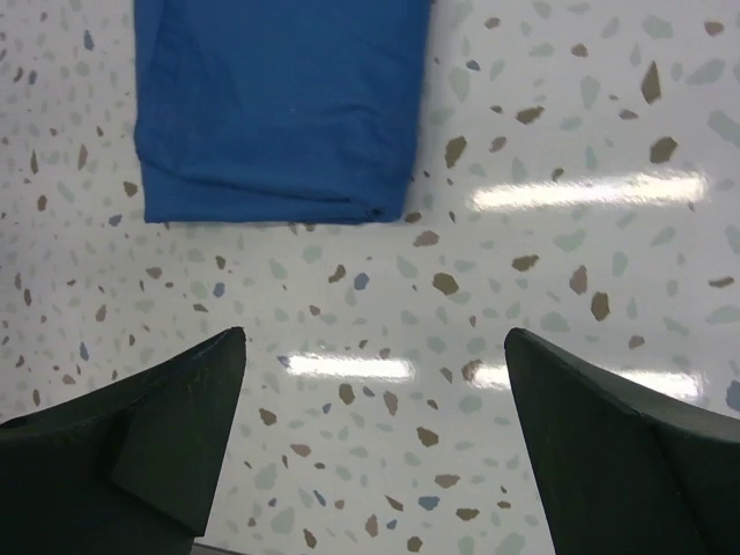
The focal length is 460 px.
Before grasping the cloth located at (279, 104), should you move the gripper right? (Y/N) N
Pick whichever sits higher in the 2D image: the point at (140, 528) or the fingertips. the fingertips
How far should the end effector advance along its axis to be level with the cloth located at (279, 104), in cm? 27.0 centimetres
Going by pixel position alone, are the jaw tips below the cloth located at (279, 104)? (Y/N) Y
